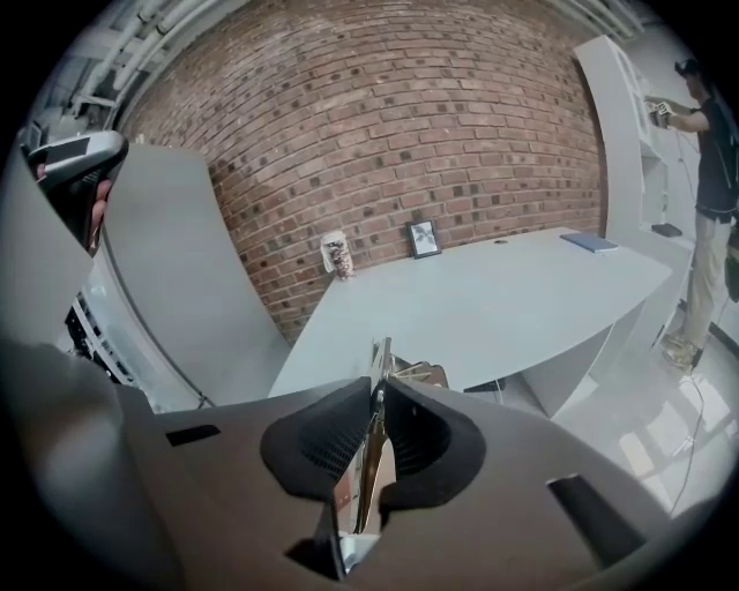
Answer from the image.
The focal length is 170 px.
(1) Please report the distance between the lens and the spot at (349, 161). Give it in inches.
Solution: 22.1 in
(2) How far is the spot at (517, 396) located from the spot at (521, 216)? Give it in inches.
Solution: 35.6 in
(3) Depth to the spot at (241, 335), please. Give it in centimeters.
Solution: 58.0 cm
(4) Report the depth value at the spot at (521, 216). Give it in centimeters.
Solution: 64.1 cm
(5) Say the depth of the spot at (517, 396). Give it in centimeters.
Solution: 67.9 cm
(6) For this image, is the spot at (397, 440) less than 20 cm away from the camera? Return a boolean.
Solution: true
